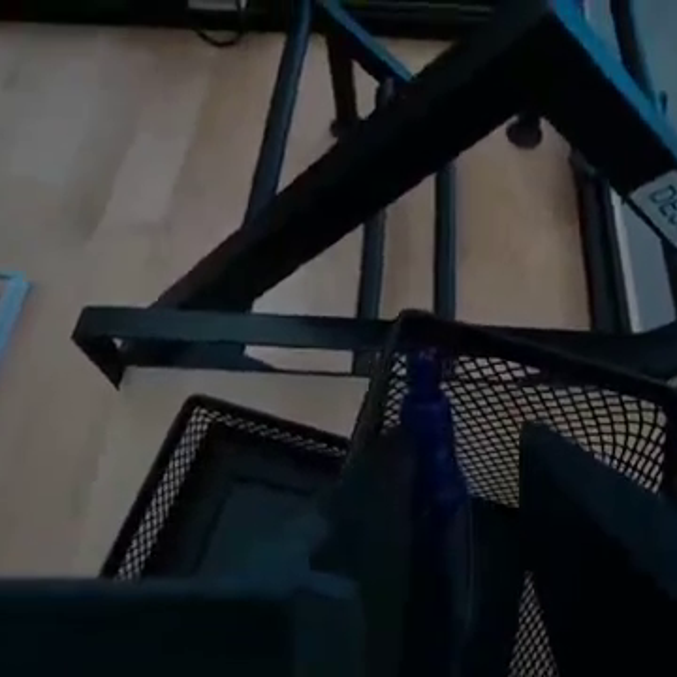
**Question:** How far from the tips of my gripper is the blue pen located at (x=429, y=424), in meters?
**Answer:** 0.009 m

